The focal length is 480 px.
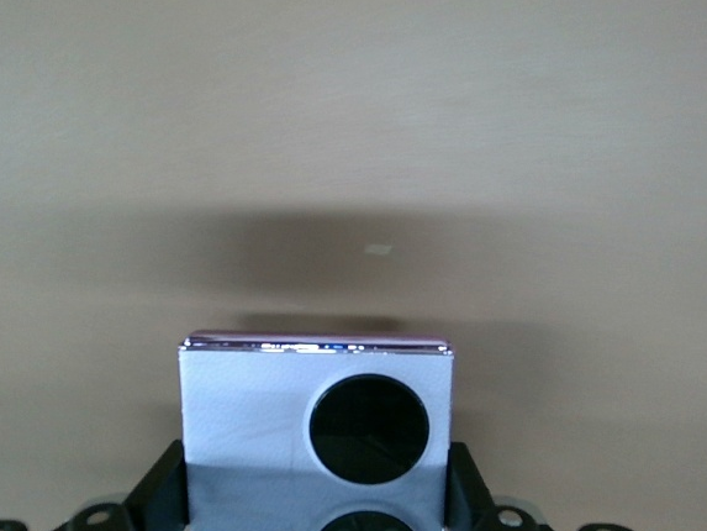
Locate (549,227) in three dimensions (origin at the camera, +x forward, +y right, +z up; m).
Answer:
(0.173, 0.071, 0.014)

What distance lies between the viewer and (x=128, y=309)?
18.7 cm

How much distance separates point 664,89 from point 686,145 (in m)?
0.021

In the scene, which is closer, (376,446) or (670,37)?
(376,446)

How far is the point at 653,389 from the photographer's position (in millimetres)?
181

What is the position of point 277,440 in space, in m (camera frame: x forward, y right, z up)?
(0.129, -0.021, -0.048)

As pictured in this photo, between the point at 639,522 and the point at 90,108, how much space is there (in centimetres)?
26.8

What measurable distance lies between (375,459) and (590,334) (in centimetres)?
10.1

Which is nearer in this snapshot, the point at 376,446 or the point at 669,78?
the point at 376,446

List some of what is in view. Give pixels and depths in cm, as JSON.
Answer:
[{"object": "lilac-white flip phone", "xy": [318, 457], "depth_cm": 12.8}]

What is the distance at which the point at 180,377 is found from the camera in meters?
0.128

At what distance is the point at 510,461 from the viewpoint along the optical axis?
0.189m

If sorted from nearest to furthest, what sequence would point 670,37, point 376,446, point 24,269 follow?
1. point 376,446
2. point 670,37
3. point 24,269

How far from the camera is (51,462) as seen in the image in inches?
7.89

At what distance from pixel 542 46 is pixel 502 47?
0.52 inches

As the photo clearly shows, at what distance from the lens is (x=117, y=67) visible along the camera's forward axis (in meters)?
0.171

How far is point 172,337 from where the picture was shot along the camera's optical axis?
188 millimetres

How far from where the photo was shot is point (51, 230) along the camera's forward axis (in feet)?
0.601
